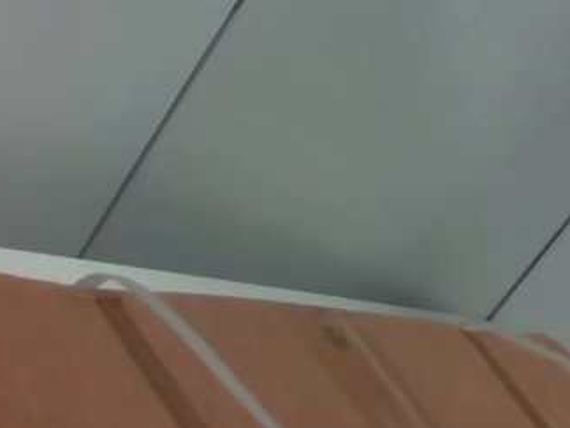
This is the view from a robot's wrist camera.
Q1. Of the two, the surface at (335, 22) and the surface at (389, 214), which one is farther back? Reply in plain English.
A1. The surface at (389, 214) is the farther one.

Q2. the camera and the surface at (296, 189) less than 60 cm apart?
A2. no

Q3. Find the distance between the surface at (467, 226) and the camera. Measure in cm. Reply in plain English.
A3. Looks like 90.4 cm.

